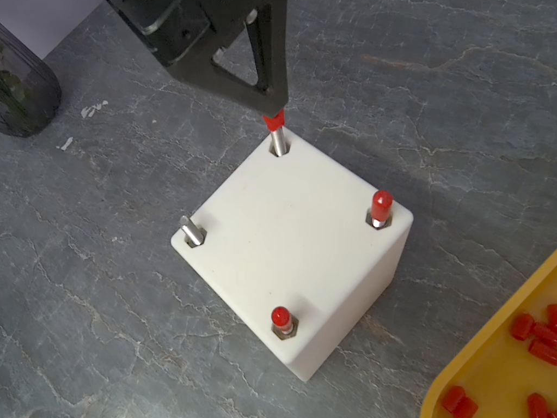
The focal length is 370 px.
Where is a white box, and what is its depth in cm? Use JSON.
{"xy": [291, 249], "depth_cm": 21.7}
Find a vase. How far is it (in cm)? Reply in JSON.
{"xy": [8, 84], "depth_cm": 42.8}
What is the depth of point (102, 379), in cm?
33.6
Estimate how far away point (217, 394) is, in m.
0.306
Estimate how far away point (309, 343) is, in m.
0.201
